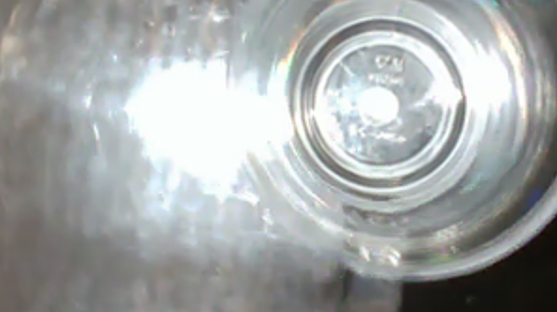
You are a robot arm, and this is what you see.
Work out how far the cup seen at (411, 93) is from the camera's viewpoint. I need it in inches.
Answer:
13.0 in
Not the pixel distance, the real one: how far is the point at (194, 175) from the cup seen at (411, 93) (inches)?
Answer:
3.6 in
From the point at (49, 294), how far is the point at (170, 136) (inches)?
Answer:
3.1 in
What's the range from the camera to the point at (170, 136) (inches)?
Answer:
13.4 in
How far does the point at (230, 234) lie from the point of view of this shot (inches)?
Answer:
13.4 in
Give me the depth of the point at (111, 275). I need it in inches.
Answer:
13.5 in
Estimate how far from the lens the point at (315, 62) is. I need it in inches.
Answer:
13.0 in
